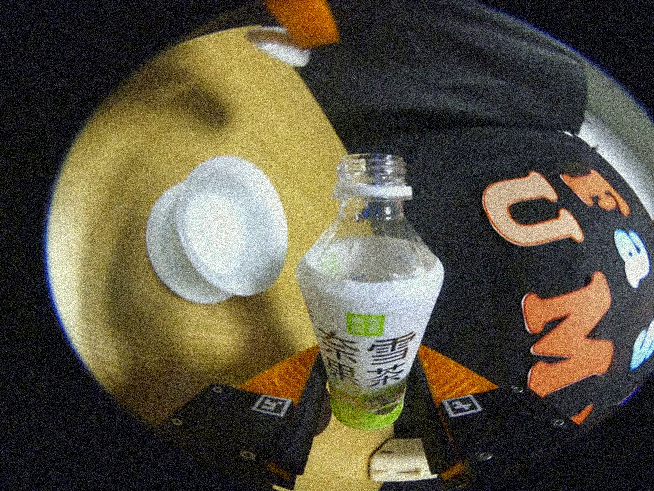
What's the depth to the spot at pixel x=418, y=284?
Approx. 2.5 inches

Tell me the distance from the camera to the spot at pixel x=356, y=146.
Approx. 26.4 inches

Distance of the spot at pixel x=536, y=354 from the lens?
Approx. 8.8 inches

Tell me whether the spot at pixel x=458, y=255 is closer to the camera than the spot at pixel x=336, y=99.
Yes

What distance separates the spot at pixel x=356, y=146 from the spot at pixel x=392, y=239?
Approx. 28.1 inches

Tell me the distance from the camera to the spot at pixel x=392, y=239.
Approx. 2.9 inches

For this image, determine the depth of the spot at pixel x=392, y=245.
Approx. 2.8 inches

